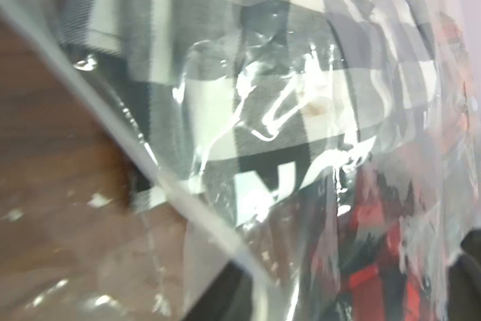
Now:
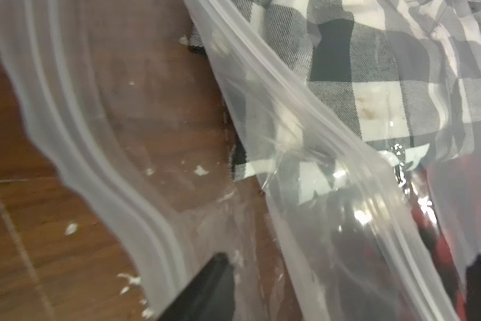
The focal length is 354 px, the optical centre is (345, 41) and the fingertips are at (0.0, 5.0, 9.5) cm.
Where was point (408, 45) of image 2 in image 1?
[349, 28]
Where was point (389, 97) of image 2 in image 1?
[333, 89]
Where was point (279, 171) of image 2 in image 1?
[208, 189]
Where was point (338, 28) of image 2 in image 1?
[271, 11]
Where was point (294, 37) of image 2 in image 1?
[215, 25]
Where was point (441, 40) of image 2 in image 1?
[380, 22]
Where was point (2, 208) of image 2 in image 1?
out of view
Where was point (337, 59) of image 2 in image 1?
[273, 48]
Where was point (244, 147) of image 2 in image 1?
[142, 169]
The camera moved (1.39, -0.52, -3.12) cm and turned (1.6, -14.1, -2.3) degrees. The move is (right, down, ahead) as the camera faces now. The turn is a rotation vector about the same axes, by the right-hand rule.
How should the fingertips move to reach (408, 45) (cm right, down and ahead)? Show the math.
Match in image 1: (349, 28)
Lens distortion: small
Corrected for the turn = (349, 28) rotated by (-1.6, 14.1, 2.3) degrees = (438, 40)
Shift in x = 438 - 408 = 30 px
Pixels from centre = 438 - 345 = 93 px
Depth = (focal length * move right - pixels from centre * move ahead) / shift = (354 * 1.39 - 93 * (-3.12)) / 30 = (492.06 - (-290.16)) / 30 = 782.22 / 30 = 26.1 cm
Right of the camera = (x - centre x) * depth / focal length = (408 - 345) * 26.1 / 354 = 4.6 cm
Down from the camera = (y - centre y) * depth / focal length = (45 - 41) * 26.1 / 354 = 0.3 cm
From the fingertips = (right, down, depth) - fingertips = (4.6, 0.3, 26.1) - (0.0, 5.0, 9.5) = (4.6, -4.7, 16.6) cm
Is that point where the fingertips would close? no
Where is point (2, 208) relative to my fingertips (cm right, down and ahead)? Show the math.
Match in image 1: out of view, so can't triangulate
Depth by eye ≈ 12.9 cm
Right of the camera ≈ -12.6 cm
Down from the camera ≈ 5.7 cm
From the fingertips = (right, down, depth) - fingertips = (-12.6, 5.7, 12.9) - (0.0, 5.0, 9.5) = (-12.6, 0.7, 3.4) cm
Is that point where the fingertips would close? no
